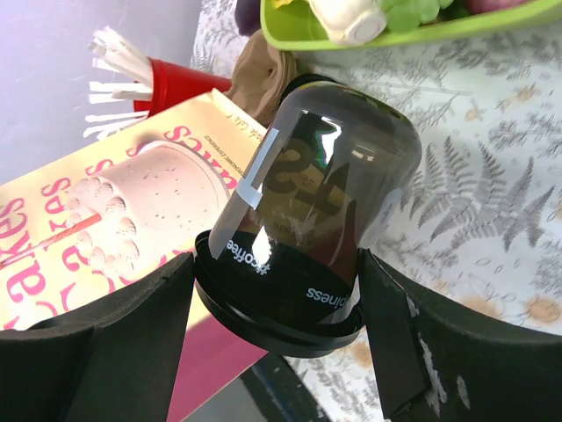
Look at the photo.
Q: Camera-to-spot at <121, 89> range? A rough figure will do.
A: About 518 millimetres.
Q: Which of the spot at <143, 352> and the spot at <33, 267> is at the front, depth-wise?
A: The spot at <143, 352>.
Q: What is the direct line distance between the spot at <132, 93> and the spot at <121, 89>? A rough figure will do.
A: About 19 millimetres.
